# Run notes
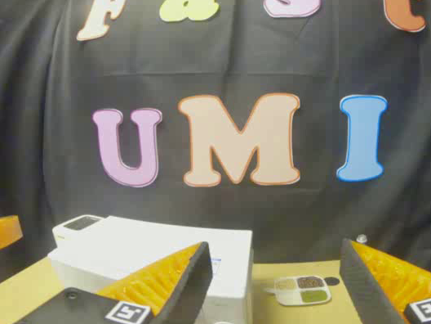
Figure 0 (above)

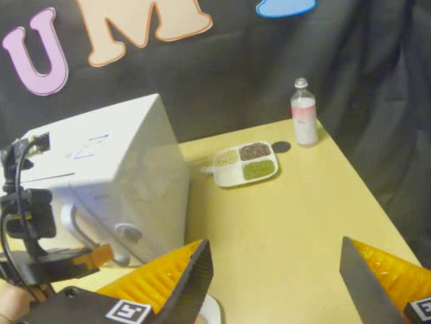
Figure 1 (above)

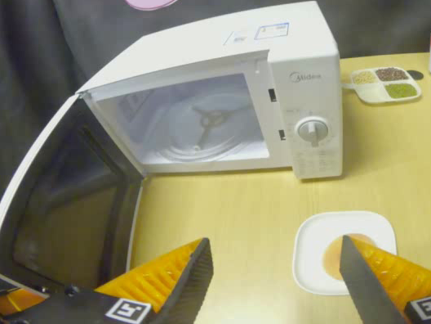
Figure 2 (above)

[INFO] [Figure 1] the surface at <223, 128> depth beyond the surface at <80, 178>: 45 cm.
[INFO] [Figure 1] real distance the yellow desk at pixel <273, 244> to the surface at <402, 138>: 66 cm.
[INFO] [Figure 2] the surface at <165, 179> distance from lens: 57 cm.
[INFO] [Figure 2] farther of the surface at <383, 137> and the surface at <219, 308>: The surface at <383, 137>.
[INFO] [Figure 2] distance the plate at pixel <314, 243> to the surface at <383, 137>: 27 cm.
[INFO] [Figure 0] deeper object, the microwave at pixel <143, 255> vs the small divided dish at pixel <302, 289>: The small divided dish.
